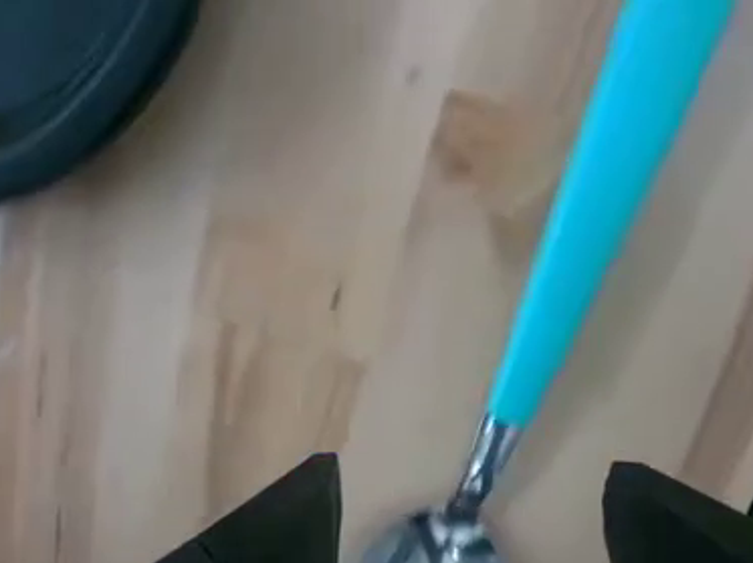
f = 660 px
1. On which side of the gripper's jaws does the teal handle at (653, 63) appear in the photo, left or right?
right
2. Determine whether a 66 millimetres forward translation of the gripper moves the fingertips beyond the point level with the teal handle at (653, 63).
Yes
